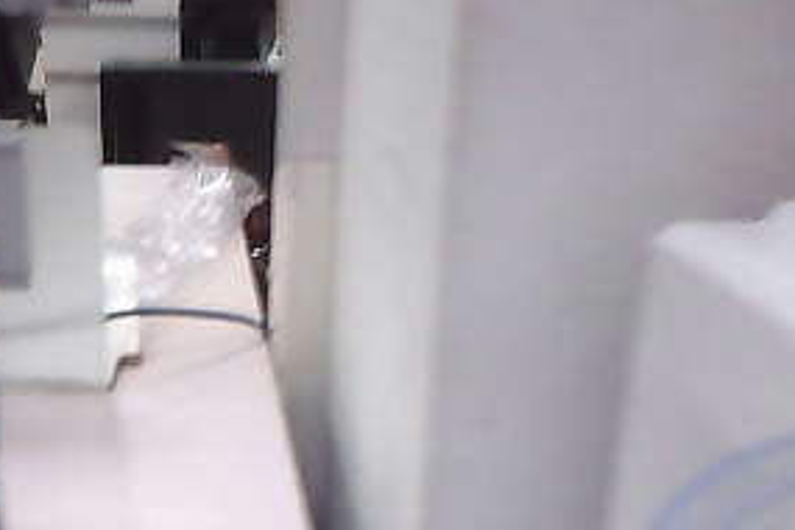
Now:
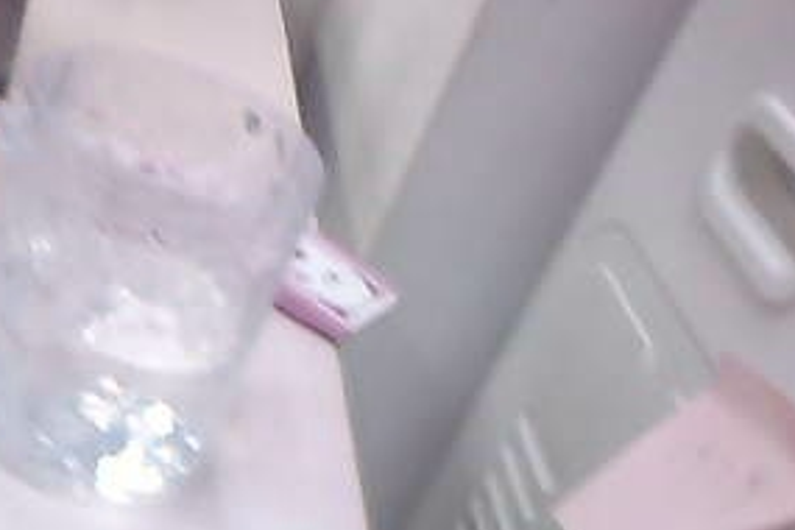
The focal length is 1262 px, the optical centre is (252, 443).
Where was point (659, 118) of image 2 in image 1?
[631, 526]
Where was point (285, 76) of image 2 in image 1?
[293, 506]
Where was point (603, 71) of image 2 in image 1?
[569, 474]
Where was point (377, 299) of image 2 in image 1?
out of view
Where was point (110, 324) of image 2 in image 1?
out of view
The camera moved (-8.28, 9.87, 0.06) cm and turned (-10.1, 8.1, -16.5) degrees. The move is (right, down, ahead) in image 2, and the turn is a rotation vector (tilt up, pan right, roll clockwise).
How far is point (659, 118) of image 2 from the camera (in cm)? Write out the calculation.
Match in image 1: (631, 526)
Lens distortion: small
Without the rotation = (631, 526) rotated by (10.1, -8.1, 16.5) degrees = (438, 382)
Shift in y = 382 - 118 = 264 px
Pixels from centre = 382 - 443 = -61 px
Depth = (focal length * move down - pixels from centre * move ahead) / shift = (1262 * 9.87 - (-61) * 0.06) / 264 = (12455.94 - (-3.66)) / 264 = 12459.6 / 264 = 47.2 cm
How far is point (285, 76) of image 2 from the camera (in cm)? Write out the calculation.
Match in image 1: (293, 506)
Lens distortion: small
Without the rotation = (293, 506) rotated by (10.1, -8.1, 16.5) degrees = (128, 268)
Shift in y = 268 - 76 = 192 px
Pixels from centre = 268 - 443 = -175 px
Depth = (focal length * move down - pixels from centre * move ahead) / shift = (1262 * 9.87 - (-175) * 0.06) / 192 = (12455.94 - (-10.5)) / 192 = 12466.44 / 192 = 64.9 cm
